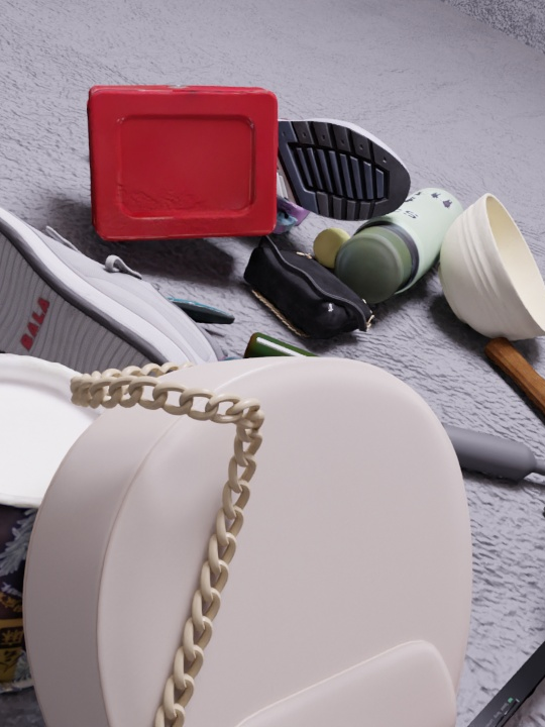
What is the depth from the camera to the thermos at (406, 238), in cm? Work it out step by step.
Opposite edges: (352, 290), (450, 192)
True span across the line of sight ≈ 13.9 cm
Span in the image = sqrt((450 - 352)^2 + (290 - 192)^2) = 139 px
Focal length ≈ 930 px
Depth = focal length * true span / span in the image = 930 * 13.9 / 139 = 93.0 cm
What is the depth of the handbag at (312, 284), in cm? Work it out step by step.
Opposite edges: (253, 248), (364, 331)
True span across the line of sight ≈ 12.2 cm
Span in the image = sqrt((364 - 253)^2 + (331 - 248)^2) = 139 px
Depth = focal length * true span / span in the image = 930 * 12.2 / 139 = 81.6 cm
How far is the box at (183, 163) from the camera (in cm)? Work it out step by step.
Opposite edges: (90, 163), (277, 163)
True span across the line of sight ≈ 15.9 cm
Span in the image = 277 - 90 = 187 px
Depth = focal length * true span / span in the image = 930 * 15.9 / 187 = 79.1 cm
